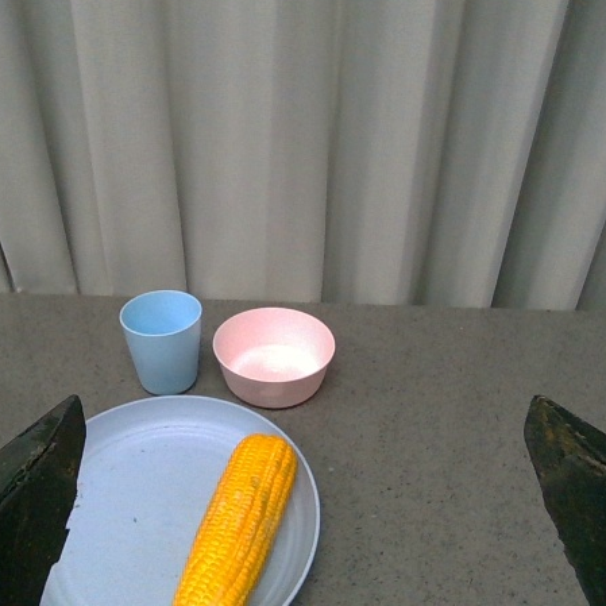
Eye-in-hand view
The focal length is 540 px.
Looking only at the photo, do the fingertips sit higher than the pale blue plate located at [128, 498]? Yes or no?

Yes.

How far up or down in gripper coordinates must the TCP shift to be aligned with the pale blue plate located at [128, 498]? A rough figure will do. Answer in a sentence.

The up/down move of the end effector in its own frame that lines it up with the pale blue plate located at [128, 498] is 29 centimeters down.

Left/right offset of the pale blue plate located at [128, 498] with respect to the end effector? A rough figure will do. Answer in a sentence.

To be in line with the pale blue plate located at [128, 498], the fingertips should slide 10 centimeters to the left.

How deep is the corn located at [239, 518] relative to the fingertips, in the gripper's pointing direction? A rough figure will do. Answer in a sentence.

The approach depth from the fingertips to the corn located at [239, 518] is about 15 centimeters.

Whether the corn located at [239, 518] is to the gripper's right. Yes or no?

no

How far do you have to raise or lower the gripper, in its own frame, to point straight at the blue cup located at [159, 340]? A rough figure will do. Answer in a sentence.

In the gripper's own frame, the vertical correction needed to align with the blue cup located at [159, 340] is 21 centimeters down.

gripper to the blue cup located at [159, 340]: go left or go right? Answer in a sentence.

From the hand's current position, the blue cup located at [159, 340] is to the left.

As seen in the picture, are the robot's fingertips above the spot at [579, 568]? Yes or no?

Yes.

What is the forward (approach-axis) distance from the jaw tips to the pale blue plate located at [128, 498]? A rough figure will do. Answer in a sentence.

The approach-axis offset between the TCP and the pale blue plate located at [128, 498] is 21 centimeters.

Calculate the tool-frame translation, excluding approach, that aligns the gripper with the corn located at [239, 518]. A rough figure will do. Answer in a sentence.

Aligning the claw with the corn located at [239, 518] in gripper coordinates takes 2 centimeters to the left and 24 centimeters down.

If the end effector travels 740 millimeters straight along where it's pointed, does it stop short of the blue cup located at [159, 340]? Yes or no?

no

